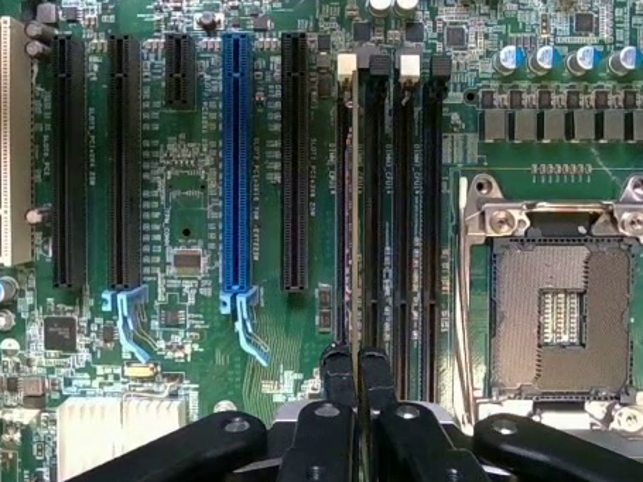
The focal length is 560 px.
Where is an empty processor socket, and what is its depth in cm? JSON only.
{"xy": [563, 306], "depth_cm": 19.8}
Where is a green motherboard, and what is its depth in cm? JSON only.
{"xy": [181, 198], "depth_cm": 20.3}
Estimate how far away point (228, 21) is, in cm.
20.1
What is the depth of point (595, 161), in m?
0.198
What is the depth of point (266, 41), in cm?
20.1
